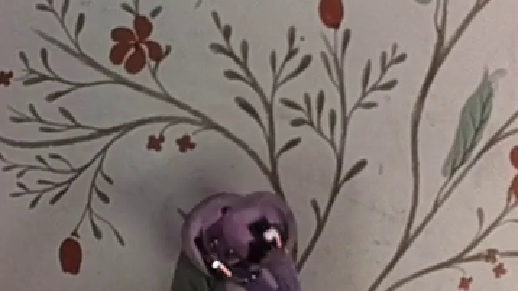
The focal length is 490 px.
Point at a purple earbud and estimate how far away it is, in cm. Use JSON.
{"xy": [239, 238], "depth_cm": 9.5}
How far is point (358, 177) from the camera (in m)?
0.109
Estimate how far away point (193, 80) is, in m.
0.110
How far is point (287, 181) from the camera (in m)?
0.108
